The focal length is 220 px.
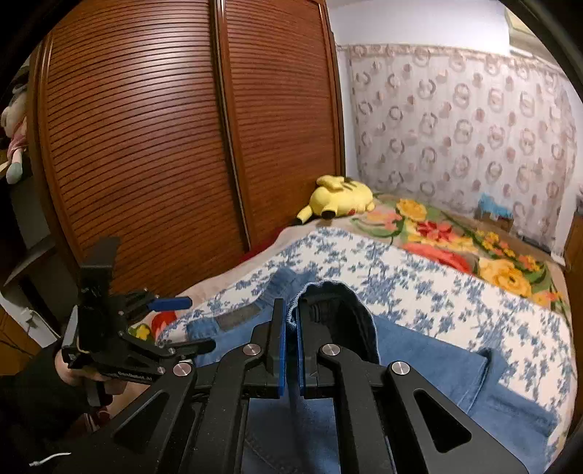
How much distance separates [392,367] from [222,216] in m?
0.867

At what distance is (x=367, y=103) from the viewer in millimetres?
1704

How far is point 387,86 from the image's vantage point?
4.892 ft

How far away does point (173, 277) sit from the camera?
0.778 metres

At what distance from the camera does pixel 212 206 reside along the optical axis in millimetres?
817

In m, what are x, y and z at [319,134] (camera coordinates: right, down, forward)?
(0.164, -0.609, 1.093)

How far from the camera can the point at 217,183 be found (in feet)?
2.620

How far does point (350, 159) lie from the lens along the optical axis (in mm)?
2132

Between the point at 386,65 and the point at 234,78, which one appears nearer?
the point at 234,78

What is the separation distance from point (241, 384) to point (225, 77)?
2.959 feet

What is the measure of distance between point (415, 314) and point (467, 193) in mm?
1783

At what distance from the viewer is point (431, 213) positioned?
1.174 metres

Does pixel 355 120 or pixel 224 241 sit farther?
pixel 355 120

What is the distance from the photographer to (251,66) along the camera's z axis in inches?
27.02

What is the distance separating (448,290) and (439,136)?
1732mm

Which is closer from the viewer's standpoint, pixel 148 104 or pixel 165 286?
pixel 148 104

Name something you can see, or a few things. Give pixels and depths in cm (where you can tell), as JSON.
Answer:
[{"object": "brown slatted wardrobe", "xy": [164, 128], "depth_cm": 58.0}, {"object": "jeans", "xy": [456, 368]}]

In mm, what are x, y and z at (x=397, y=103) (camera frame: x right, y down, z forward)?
(938, -1268, 1516)
